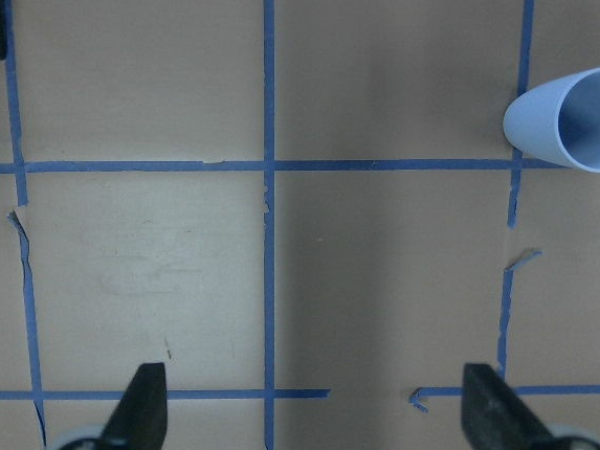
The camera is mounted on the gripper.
**In the image, to point at the cup at 555,122, up or down for the end effector?**
Up.

**distance left right from fingers to the cup at 555,122 (inches)?**
Right by 7.7 inches.

**Determine the axial distance between the fingertips and the cup at 555,122. Answer in inches.**
8.3 inches.

